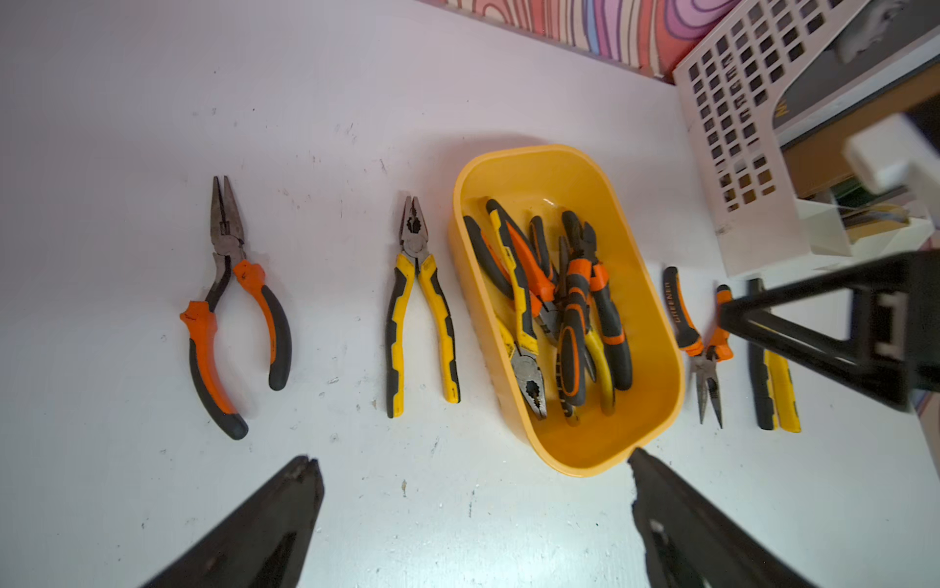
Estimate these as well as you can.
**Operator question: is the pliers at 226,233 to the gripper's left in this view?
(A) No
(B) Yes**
(B)

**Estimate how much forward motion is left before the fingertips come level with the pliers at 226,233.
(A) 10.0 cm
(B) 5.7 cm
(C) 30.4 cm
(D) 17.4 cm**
(D)

